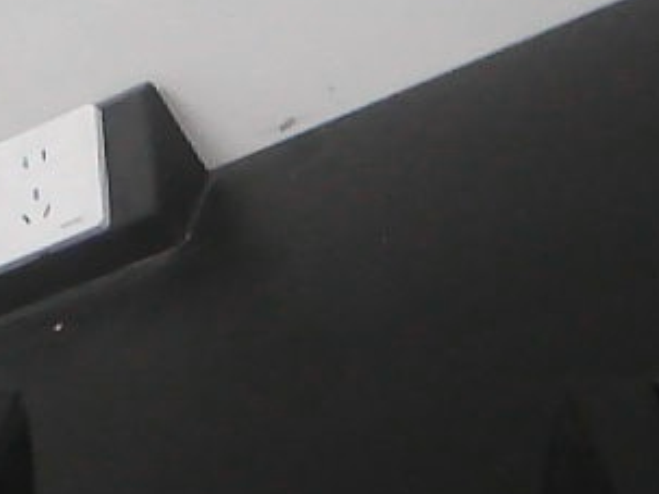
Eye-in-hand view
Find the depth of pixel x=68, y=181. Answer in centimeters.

60.1 centimeters

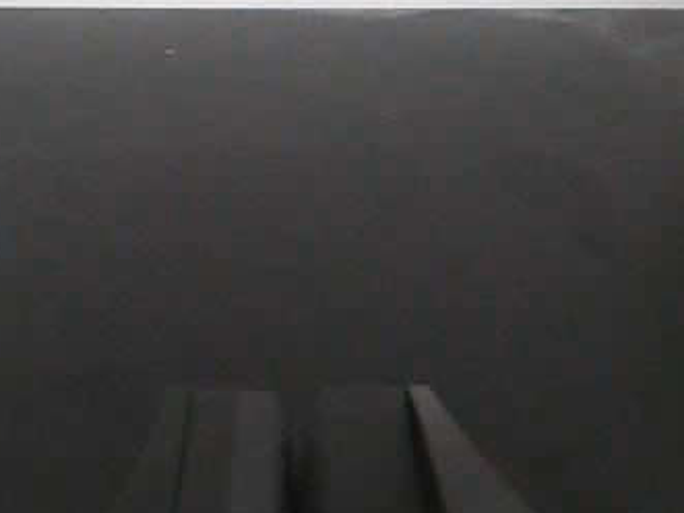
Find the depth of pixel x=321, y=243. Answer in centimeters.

70.2 centimeters

